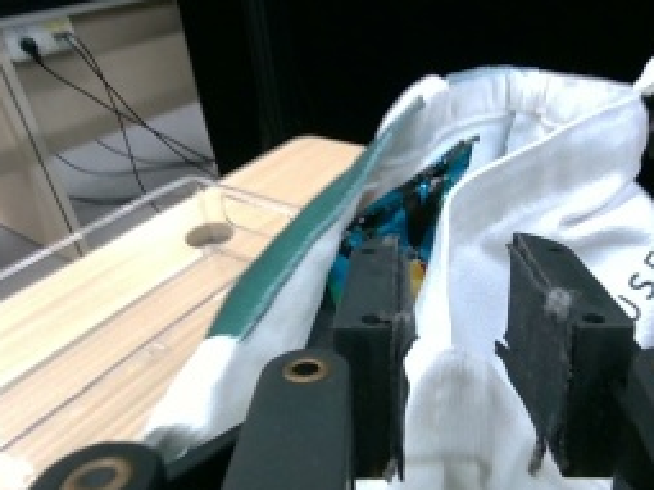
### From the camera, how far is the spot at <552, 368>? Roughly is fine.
Approx. 8 cm

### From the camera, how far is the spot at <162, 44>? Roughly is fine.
Approx. 181 cm

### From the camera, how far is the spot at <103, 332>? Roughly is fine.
Approx. 48 cm

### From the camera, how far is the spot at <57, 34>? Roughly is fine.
Approx. 155 cm

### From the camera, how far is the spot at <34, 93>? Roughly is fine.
Approx. 157 cm

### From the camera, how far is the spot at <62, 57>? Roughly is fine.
Approx. 158 cm

